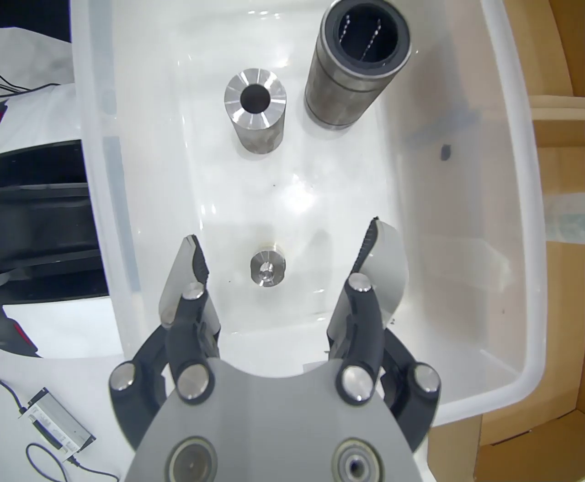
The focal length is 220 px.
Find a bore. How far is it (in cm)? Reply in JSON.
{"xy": [255, 98], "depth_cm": 13.5}
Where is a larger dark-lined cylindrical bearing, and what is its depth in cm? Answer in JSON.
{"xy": [355, 69], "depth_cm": 11.0}
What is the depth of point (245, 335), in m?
0.191
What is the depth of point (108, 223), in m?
0.094
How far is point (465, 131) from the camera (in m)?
0.113
